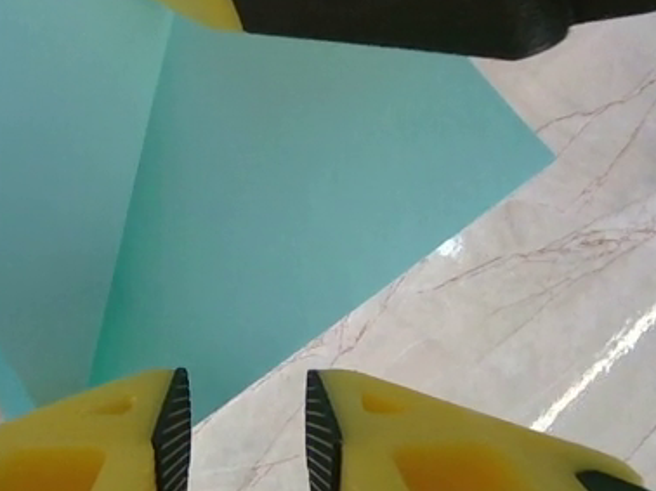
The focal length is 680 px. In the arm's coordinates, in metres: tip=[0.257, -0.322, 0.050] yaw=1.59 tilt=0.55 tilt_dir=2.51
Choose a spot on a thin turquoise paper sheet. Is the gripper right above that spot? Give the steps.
Thin turquoise paper sheet: at (122, 188)
Spot straight below the gripper: (185, 339)
Gap right in the image: about -0.011 m
Gap up in the image: about 0.027 m
Image right, in the arm's axes = (cos(yaw), sin(yaw)) = (cos(1.59), sin(1.59)) = (-0.019, 1.000)
Image up, in the arm's axes = (-sin(yaw), cos(yaw)) = (-1.000, -0.019)
Move = gap right * image right + gap up * image up = -0.011 * (-0.019, 1.000) + 0.027 * (-1.000, -0.019) = (-0.027, -0.012) m
Goal = tip + move = (0.257, -0.322) + (-0.027, -0.012) = (0.230, -0.334) m
Distance to move = sqrt((-0.027)^2 + (-0.012)^2) = 0.030 m
Lined up (within 0.02 m)? 0.030 >= 0.02, so no
